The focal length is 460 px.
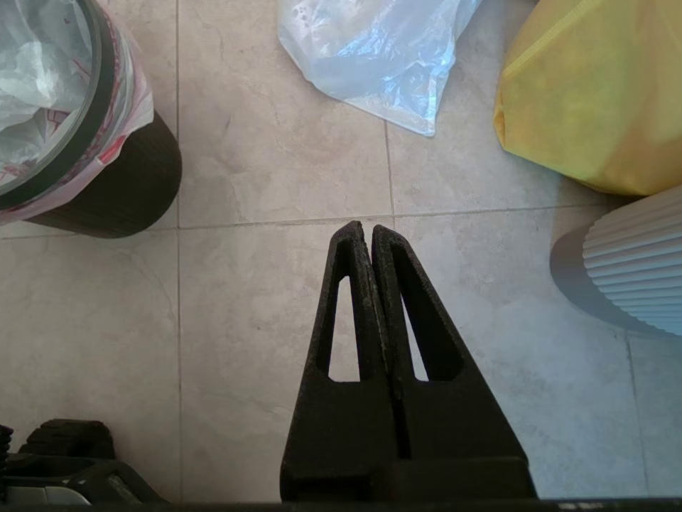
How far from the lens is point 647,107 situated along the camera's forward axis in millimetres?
416

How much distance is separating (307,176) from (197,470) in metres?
0.423

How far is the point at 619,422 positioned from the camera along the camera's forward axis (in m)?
0.589

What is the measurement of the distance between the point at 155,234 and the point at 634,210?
0.583 metres

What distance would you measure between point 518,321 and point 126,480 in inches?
19.73

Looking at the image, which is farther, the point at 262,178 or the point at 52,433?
the point at 262,178

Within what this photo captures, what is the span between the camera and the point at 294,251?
2.084 ft

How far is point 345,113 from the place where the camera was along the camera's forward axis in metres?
0.652

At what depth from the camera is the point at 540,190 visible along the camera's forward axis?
24.89 inches

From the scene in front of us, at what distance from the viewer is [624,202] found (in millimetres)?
621

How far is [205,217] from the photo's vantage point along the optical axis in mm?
636

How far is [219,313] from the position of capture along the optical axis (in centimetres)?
61.8

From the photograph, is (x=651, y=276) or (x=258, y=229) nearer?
(x=651, y=276)

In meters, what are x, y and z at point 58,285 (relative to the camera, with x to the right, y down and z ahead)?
(-0.390, 0.041, 0.615)

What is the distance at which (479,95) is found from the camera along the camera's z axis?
645 mm

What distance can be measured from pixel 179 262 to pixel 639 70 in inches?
22.37

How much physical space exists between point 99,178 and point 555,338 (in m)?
0.585

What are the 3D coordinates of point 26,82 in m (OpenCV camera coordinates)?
(-0.324, -0.178, 0.458)

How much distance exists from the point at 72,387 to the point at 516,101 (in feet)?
2.247

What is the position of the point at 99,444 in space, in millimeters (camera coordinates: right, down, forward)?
(-298, 231, 547)
